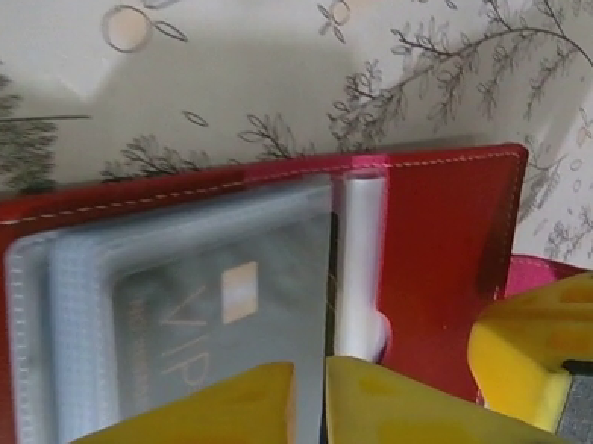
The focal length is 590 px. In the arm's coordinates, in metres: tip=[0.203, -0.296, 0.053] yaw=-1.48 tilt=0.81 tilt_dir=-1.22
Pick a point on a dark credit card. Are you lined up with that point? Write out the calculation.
Dark credit card: pixel (205, 315)
Spot straight below the gripper: (218, 333)
Gap right in the picture: about -0.002 m
Gap up in the picture: about 0.004 m
Picture right, in the arm's axes = (cos(yaw), sin(yaw)) = (cos(-1.48), sin(-1.48)) = (0.091, -0.996)
Picture up, in the arm's axes = (-sin(yaw), cos(yaw)) = (0.996, 0.091)
Move = gap right * picture right + gap up * picture up = -0.002 * (0.091, -0.996) + 0.004 * (0.996, 0.091) = (0.004, 0.002) m
Target = tip + move = (0.203, -0.296) + (0.004, 0.002) = (0.207, -0.294) m
Distance to move = sqrt(0.004^2 + 0.002^2) = 0.004 m
Lined up (within 0.02 m)? 0.004 < 0.02, so yes
